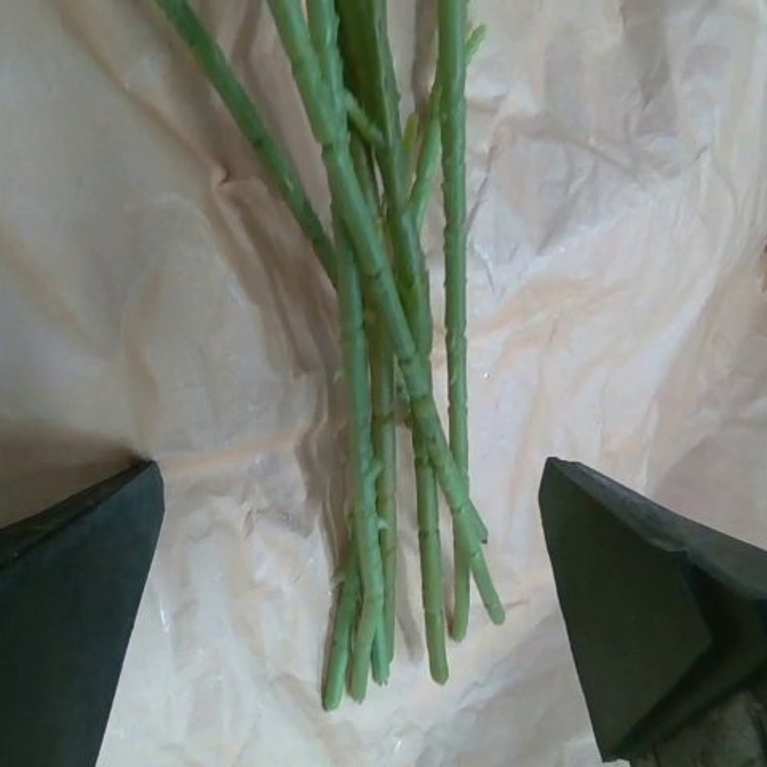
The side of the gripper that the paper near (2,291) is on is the left.
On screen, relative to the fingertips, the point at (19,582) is lower.
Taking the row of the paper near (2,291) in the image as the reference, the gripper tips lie below it.
